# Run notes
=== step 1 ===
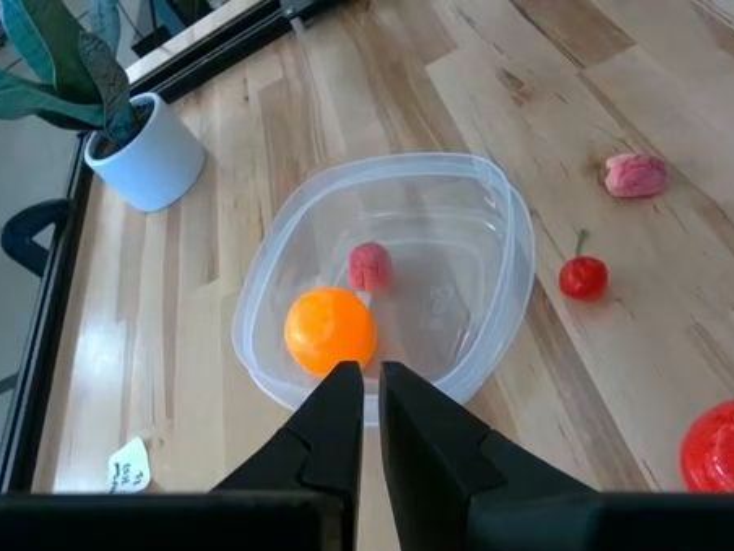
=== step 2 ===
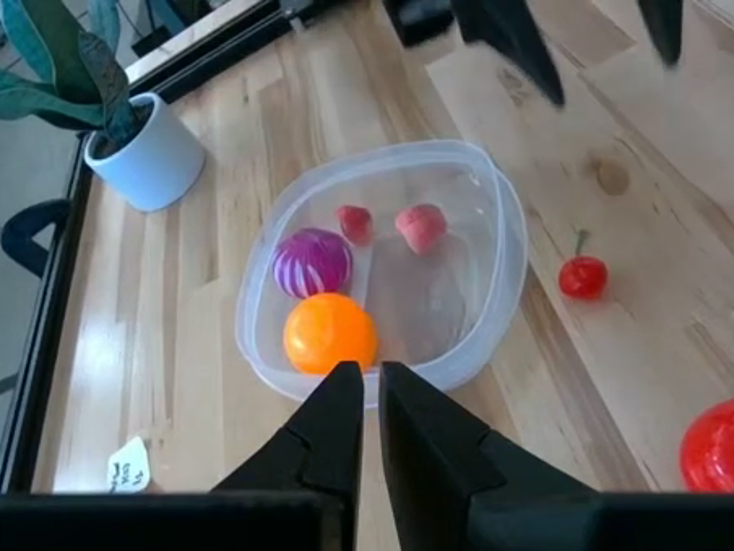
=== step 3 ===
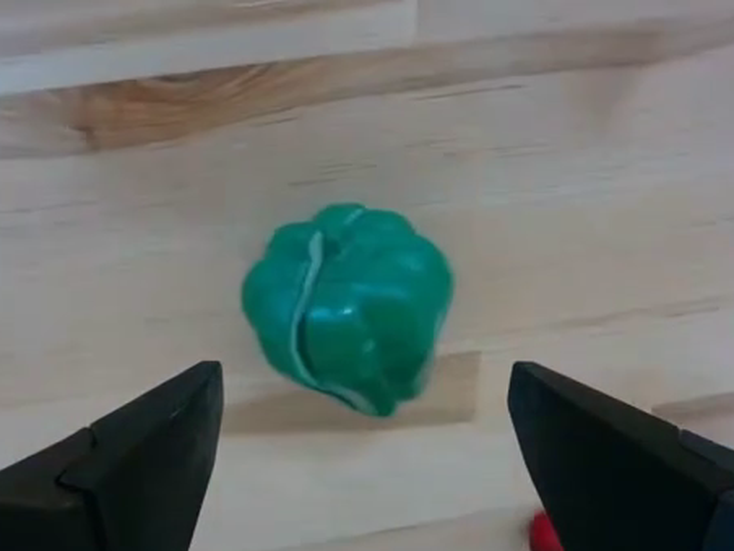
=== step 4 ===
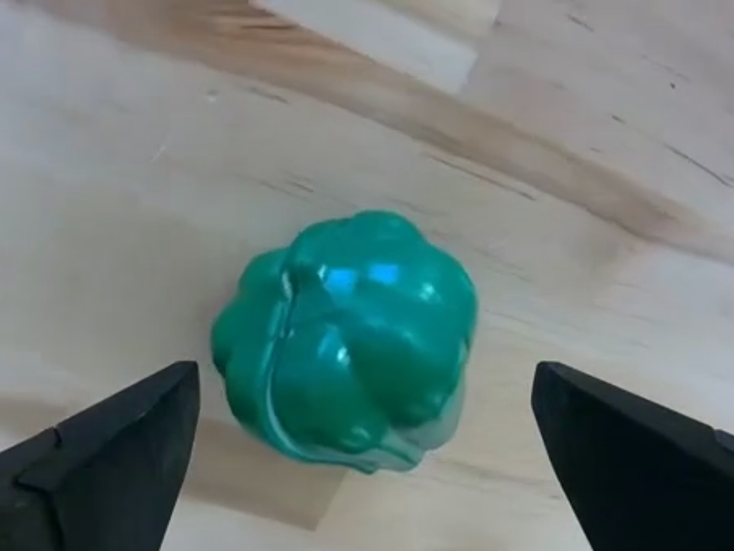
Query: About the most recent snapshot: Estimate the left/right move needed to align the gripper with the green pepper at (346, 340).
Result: Left: 0.7 cm.
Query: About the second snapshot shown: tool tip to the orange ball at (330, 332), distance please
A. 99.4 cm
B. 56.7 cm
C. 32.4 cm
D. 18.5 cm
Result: D.
